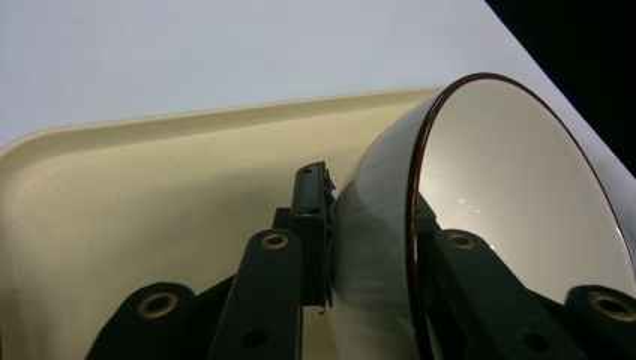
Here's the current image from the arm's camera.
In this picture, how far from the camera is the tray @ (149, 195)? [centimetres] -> Around 15.5 cm.
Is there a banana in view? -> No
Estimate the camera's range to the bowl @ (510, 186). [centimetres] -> Around 17.2 cm.
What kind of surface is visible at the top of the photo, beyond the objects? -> A plain, pale white surface
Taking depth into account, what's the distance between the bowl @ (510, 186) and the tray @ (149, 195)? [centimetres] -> Around 18.4 cm.
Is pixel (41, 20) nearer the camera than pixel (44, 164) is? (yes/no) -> No.
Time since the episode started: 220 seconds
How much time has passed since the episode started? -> 220 seconds have passed since the episode started.
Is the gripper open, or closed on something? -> Closed on something
